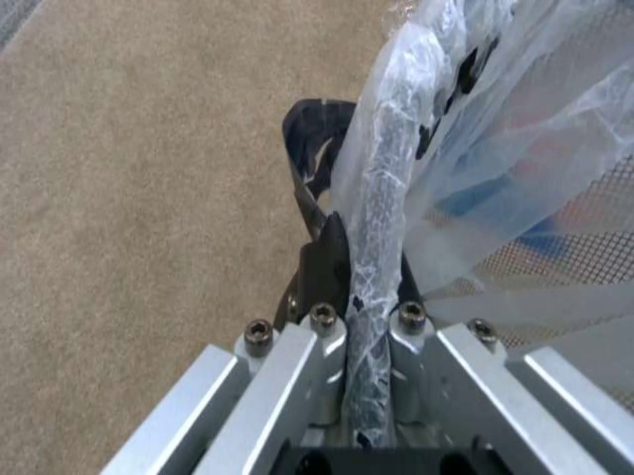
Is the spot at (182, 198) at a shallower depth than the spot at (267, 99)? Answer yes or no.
yes
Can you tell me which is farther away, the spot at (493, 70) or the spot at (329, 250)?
the spot at (493, 70)
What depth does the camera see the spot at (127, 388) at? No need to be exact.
361 mm
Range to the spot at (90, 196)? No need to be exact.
426 mm
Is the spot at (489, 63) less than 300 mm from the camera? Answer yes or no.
yes
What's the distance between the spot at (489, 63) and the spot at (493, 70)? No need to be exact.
10 mm
